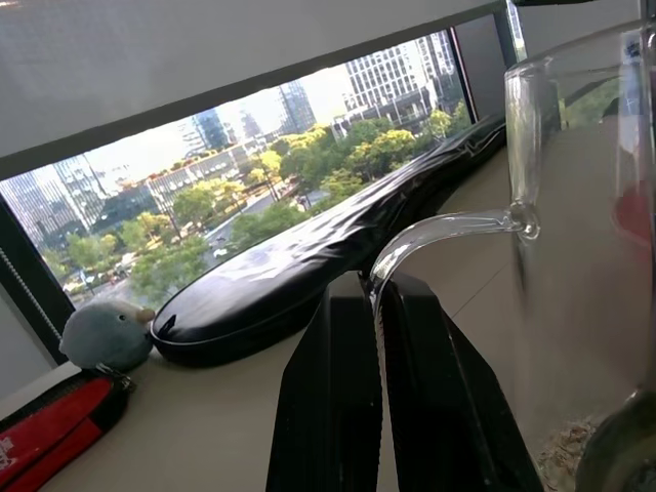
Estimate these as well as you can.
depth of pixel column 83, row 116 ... 487 millimetres
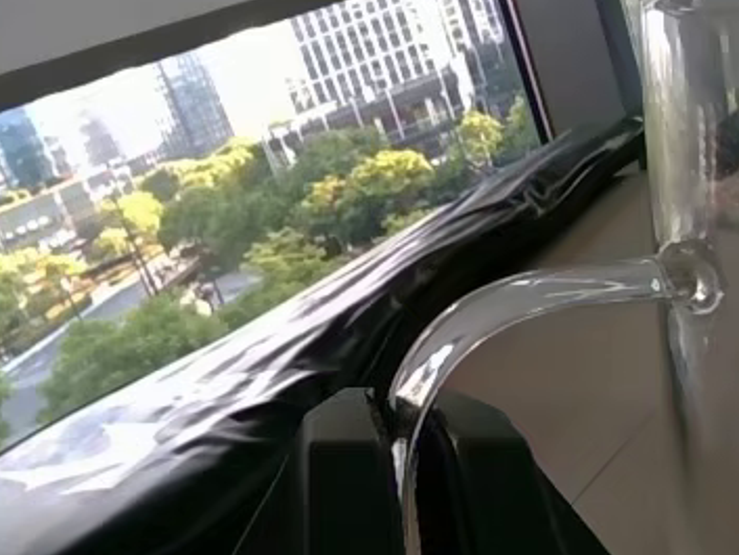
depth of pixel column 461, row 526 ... 68 millimetres
